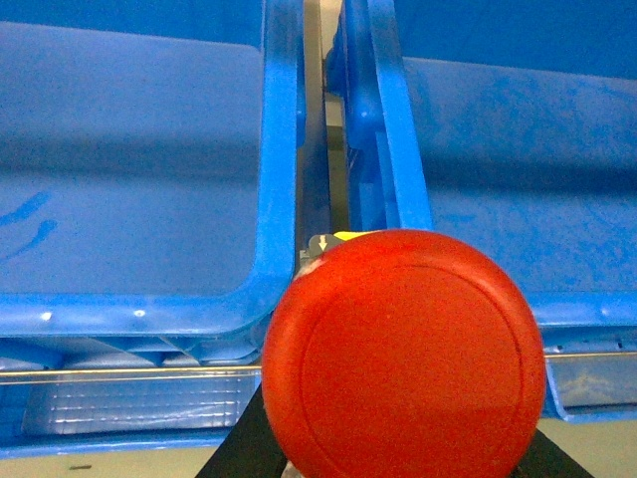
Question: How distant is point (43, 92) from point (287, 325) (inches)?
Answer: Estimated: 15.6 in.

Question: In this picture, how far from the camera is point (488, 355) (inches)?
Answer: Depth: 2.5 in.

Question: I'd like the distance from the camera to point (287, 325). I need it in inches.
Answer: Looks like 2.5 in.

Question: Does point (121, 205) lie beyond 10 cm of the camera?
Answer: yes

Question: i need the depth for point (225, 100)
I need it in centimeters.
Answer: Somewhere near 36.4 cm.

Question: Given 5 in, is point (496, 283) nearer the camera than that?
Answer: yes

